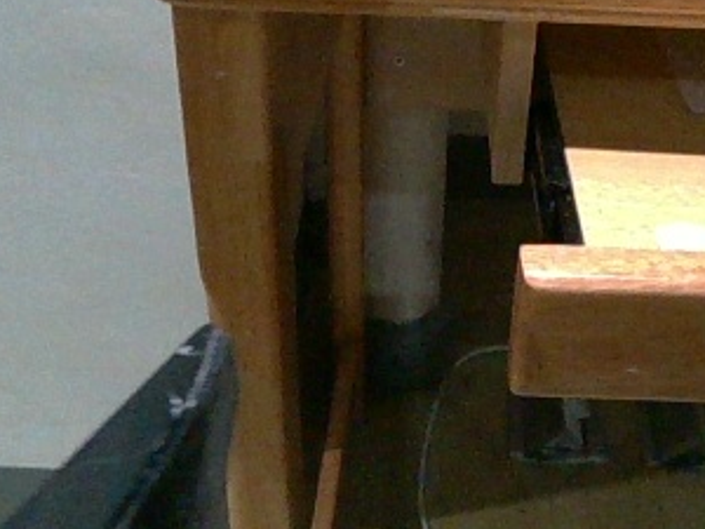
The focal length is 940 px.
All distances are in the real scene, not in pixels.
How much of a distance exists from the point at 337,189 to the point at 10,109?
0.33 m

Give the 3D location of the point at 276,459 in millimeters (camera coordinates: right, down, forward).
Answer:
(-40, 102, 516)

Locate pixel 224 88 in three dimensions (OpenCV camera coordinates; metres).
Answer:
(-0.053, -0.074, 0.392)

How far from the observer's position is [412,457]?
111.2cm

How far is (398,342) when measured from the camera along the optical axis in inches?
45.38

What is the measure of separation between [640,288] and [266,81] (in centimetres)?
18.9

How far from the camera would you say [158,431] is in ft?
0.28

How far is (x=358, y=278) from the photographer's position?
1054 millimetres

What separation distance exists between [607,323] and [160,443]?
22.1cm

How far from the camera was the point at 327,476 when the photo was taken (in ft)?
3.01

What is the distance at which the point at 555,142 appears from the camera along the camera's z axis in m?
0.38

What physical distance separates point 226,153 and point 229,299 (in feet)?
0.26

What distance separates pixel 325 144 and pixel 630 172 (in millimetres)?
578

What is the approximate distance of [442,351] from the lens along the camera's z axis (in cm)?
120.8

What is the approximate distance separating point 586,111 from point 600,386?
15.2 cm

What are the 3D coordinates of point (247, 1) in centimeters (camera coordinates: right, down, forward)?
(-4.0, -10.2, 35.8)

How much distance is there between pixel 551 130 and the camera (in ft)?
1.26

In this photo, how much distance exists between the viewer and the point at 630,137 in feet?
1.26
